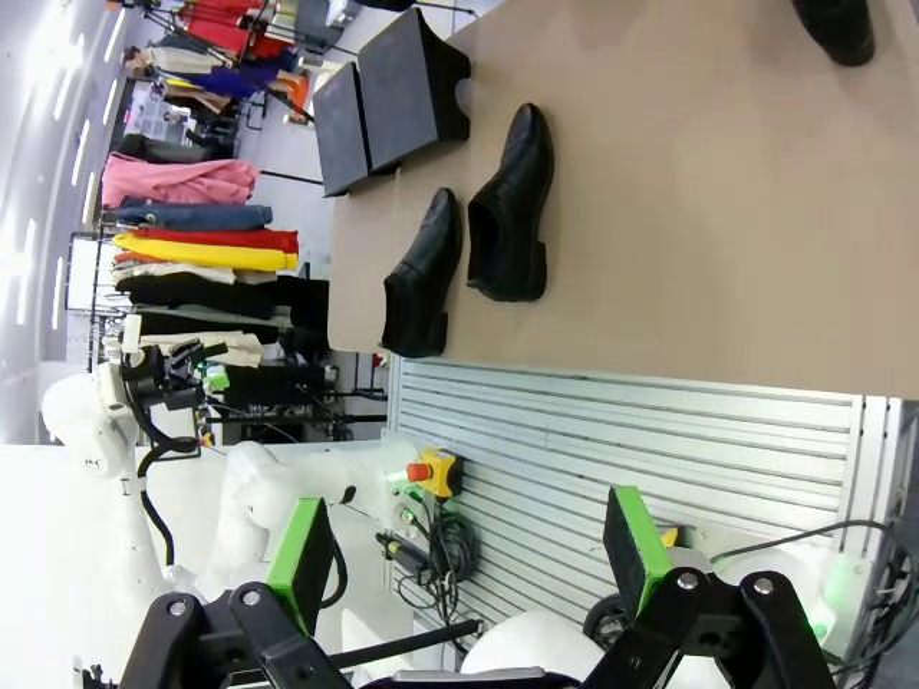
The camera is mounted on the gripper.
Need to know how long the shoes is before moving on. 26.6 cm.
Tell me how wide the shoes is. Approximately 9.5 cm.
